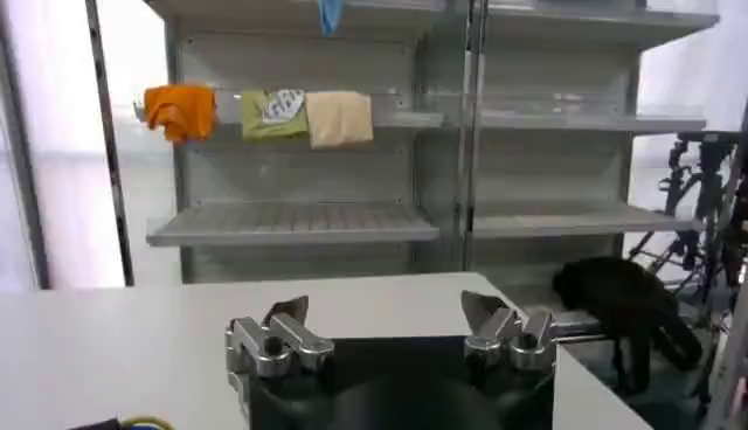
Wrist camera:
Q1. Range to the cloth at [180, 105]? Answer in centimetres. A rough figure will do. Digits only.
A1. 107

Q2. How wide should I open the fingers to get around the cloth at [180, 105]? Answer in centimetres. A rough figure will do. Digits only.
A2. 18

